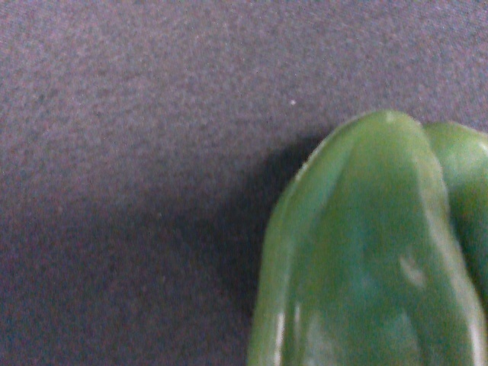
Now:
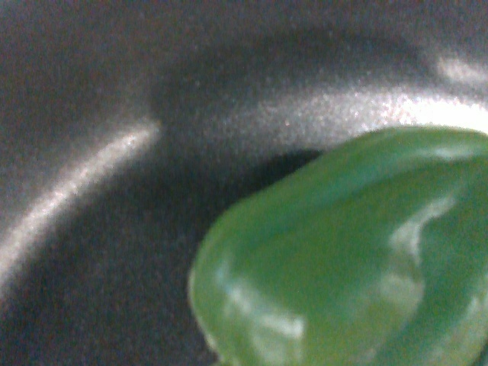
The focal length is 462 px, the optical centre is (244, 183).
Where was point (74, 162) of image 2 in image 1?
out of view
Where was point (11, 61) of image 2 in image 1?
out of view
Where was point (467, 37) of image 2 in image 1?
out of view
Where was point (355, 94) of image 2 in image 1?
out of view
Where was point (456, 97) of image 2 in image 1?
out of view
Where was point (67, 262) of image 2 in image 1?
out of view
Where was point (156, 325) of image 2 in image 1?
out of view
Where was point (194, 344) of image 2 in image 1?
out of view
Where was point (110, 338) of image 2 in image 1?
out of view
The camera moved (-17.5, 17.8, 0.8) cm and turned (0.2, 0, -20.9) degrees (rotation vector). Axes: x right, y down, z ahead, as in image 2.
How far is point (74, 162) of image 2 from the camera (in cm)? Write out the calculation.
Same point in image 1: out of view, so can't triangulate
Depth ≈ 9.3 cm
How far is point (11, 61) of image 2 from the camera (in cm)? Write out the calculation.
Same point in image 1: out of view, so can't triangulate
Depth ≈ 7.3 cm
